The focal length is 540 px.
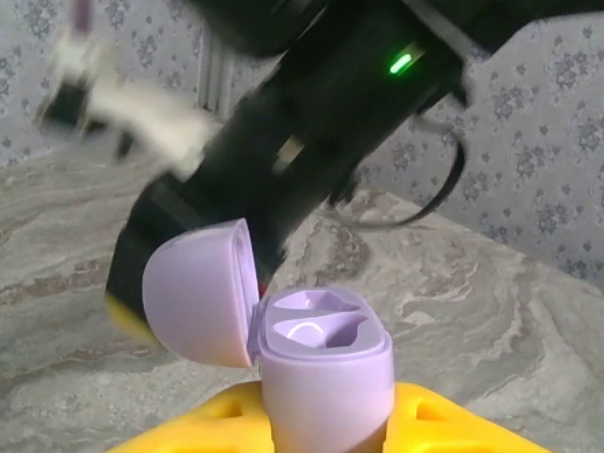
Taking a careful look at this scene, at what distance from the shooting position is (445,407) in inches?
3.14

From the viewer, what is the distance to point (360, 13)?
195 millimetres

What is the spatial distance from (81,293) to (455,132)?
1.764ft

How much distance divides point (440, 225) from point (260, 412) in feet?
2.23

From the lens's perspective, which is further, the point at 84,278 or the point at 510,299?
the point at 510,299

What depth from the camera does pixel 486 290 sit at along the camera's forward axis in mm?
620

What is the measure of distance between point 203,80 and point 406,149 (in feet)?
1.23

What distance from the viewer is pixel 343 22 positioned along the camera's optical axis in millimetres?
200

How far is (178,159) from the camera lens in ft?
0.76

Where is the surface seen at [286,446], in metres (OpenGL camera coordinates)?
(-0.002, -0.031, -0.076)

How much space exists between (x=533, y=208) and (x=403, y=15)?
63.2 centimetres

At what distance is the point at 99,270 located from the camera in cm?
53.0

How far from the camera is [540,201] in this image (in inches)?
29.04

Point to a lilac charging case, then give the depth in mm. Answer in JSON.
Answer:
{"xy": [325, 363], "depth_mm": 73}

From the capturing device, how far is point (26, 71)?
652 mm

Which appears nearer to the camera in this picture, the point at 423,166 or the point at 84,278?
the point at 84,278

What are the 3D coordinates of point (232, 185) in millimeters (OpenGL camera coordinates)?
(-29, 17, -226)

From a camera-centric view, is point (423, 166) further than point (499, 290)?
Yes
